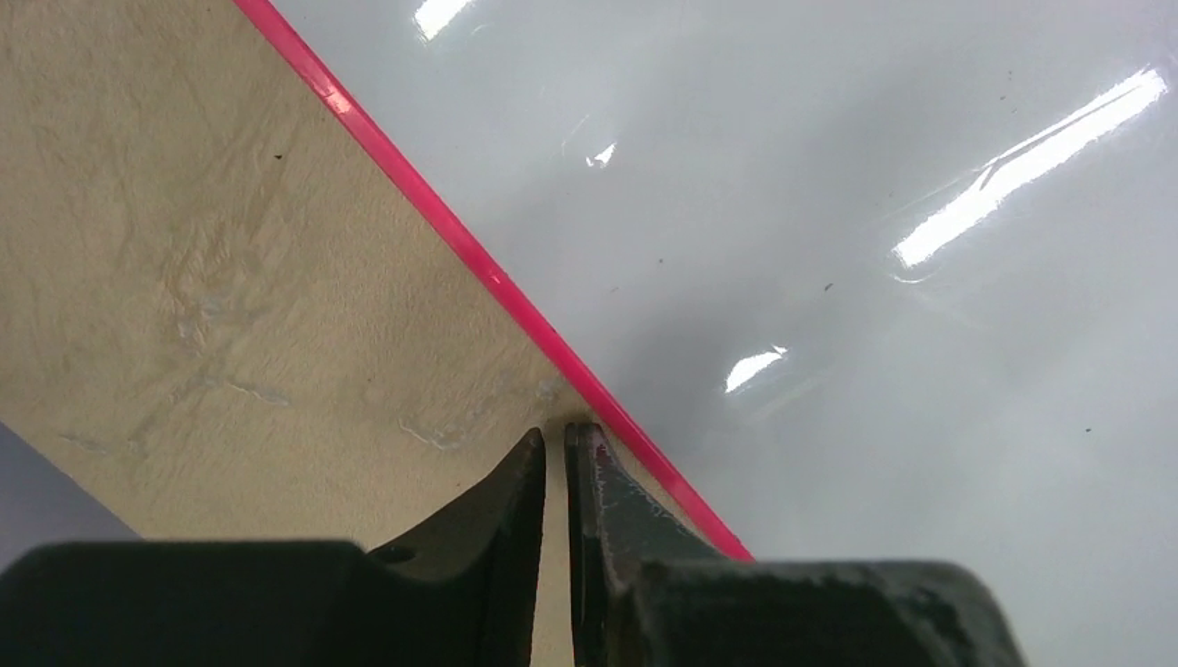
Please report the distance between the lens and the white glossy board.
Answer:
12.5 cm from the camera.
